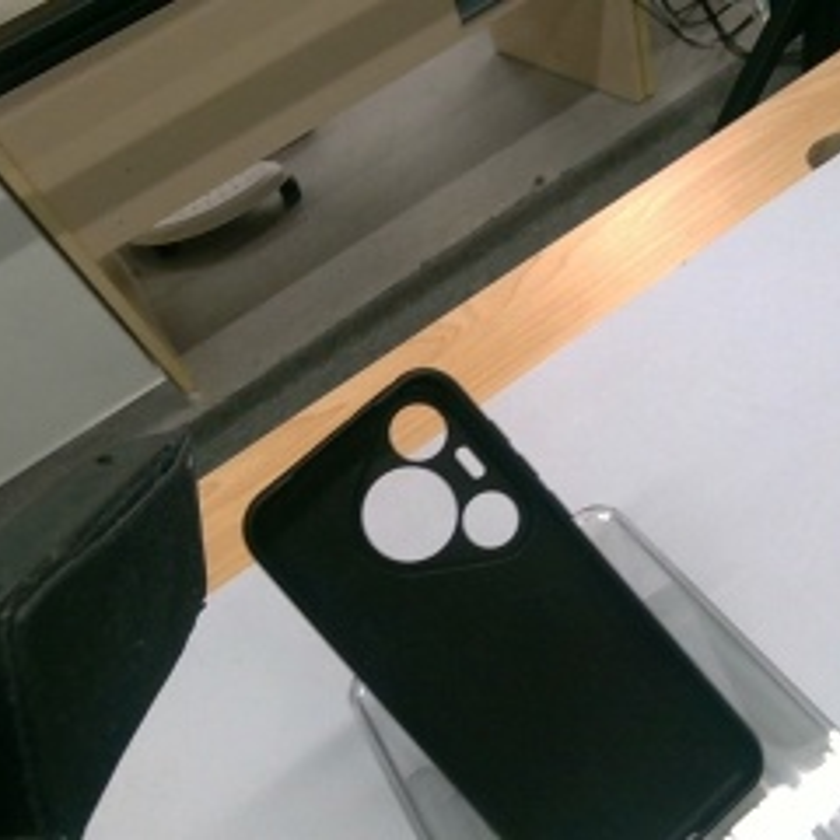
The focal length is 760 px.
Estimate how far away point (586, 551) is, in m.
0.233
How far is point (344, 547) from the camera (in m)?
0.225
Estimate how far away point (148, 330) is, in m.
1.375
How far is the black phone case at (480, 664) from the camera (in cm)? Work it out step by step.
True size: about 7.7 cm
Edge pixels: (406, 730), (600, 560)
Size in the image = sqrt((600 - 406)^2 + (730 - 560)^2) = 258 px
Distance from the camera = focal length * true size / size in the image = 760 * 7.7 / 258 = 22.7 cm
